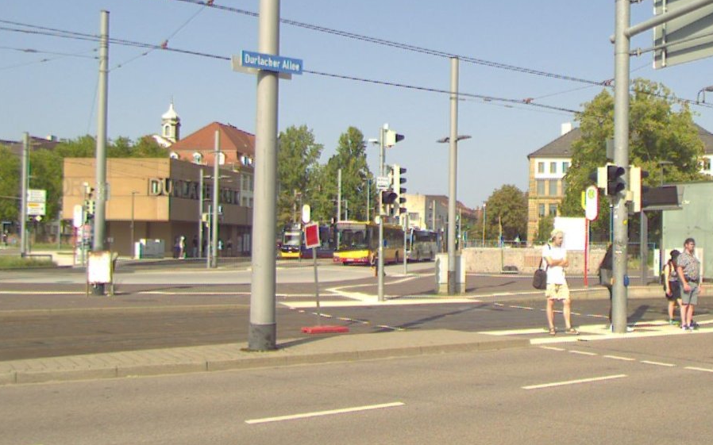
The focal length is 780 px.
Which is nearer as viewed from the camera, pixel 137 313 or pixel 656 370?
pixel 656 370

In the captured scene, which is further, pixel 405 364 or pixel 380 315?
pixel 380 315

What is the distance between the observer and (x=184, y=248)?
6853cm

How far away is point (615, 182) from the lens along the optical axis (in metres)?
13.8

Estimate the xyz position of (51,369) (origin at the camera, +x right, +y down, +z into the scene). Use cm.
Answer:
(-333, 156, 905)

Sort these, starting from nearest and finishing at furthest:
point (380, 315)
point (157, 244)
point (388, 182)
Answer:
1. point (380, 315)
2. point (388, 182)
3. point (157, 244)

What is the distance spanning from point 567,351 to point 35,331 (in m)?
8.68

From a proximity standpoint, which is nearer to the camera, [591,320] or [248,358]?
[248,358]

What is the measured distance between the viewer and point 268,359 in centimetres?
994

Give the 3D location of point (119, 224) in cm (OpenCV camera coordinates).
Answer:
(-1944, 24, 6769)

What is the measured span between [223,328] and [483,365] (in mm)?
6046

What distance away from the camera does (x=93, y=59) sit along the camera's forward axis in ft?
75.6

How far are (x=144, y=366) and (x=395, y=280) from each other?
750 inches

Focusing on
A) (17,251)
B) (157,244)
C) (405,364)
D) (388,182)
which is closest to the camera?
(405,364)

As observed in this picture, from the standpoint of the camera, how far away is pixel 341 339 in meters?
11.2

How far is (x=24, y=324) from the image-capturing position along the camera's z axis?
1465 centimetres

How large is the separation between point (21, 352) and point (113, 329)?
3.65 metres

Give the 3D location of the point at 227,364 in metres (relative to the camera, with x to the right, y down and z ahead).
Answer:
(-1.53, 1.65, 9.65)

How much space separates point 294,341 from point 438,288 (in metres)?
13.8

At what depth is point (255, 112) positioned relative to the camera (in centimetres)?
1081

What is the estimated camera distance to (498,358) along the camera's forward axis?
9.55 m

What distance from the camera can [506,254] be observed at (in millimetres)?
43469

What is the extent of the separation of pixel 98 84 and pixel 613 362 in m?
18.0
